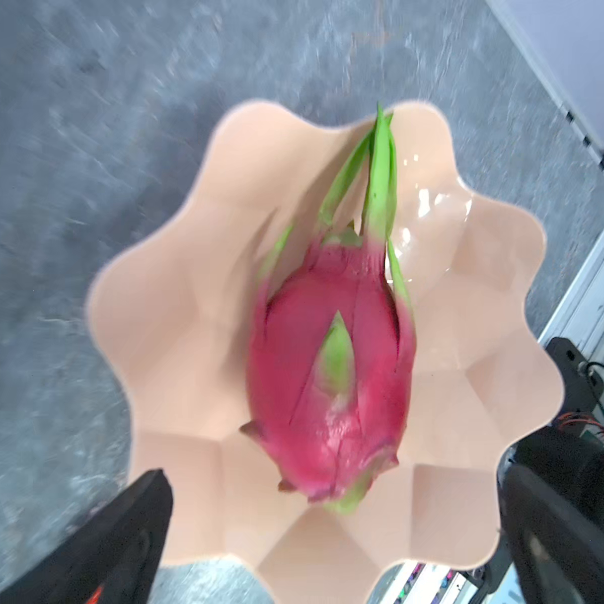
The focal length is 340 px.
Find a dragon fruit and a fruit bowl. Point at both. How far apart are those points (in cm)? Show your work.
Dragon fruit: at (334, 336), depth ~ 13.5 cm
Fruit bowl: at (169, 298), depth ~ 16.4 cm
Gap across the image ~ 8.0 cm
Depth gap = 16.4 - 13.5 = 2.9 cm
Straight-line distance = sqrt(gap across the image**2 + depth gap**2) = sqrt(8.0**2 + 2.9**2) = 8.5 cm
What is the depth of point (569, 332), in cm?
29.4
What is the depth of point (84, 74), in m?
0.187
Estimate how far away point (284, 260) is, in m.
0.176
